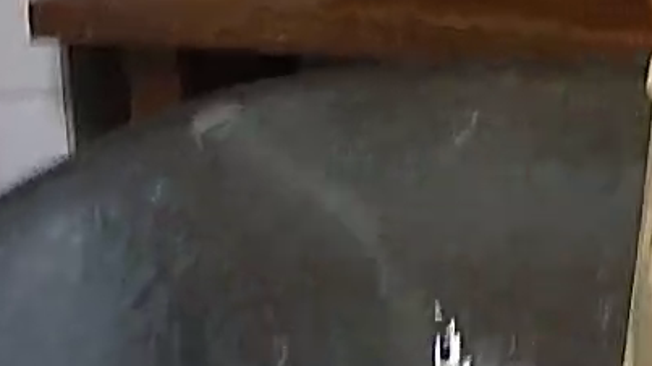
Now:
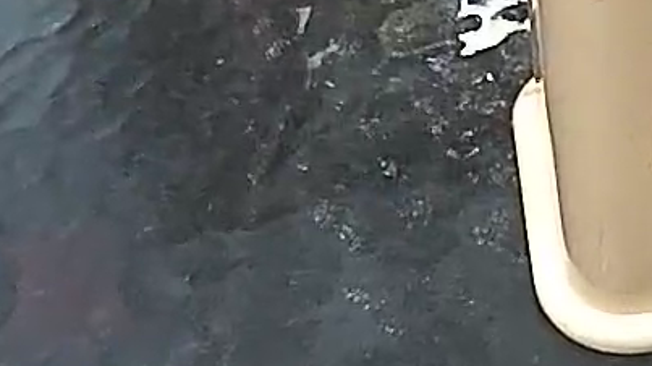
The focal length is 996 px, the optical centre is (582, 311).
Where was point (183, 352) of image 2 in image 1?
out of view
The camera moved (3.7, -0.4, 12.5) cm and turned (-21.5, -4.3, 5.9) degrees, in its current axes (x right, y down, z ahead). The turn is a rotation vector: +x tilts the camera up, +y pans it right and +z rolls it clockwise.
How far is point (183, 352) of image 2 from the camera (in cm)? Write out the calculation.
Match in image 1: out of view, so can't triangulate
Depth by eye ≈ 15.3 cm
